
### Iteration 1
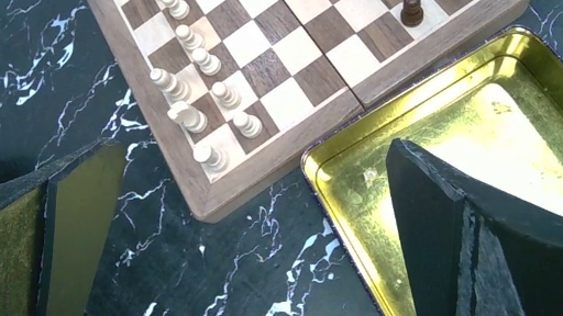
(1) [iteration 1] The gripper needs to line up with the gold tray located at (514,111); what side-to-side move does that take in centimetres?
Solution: 17.1cm right

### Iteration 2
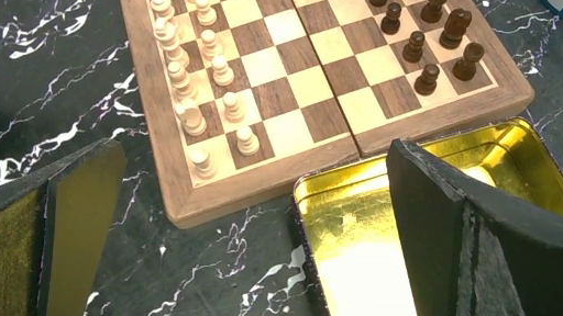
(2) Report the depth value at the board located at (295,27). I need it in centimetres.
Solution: 40.0cm
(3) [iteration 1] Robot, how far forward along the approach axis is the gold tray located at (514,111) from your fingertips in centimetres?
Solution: 11.4cm
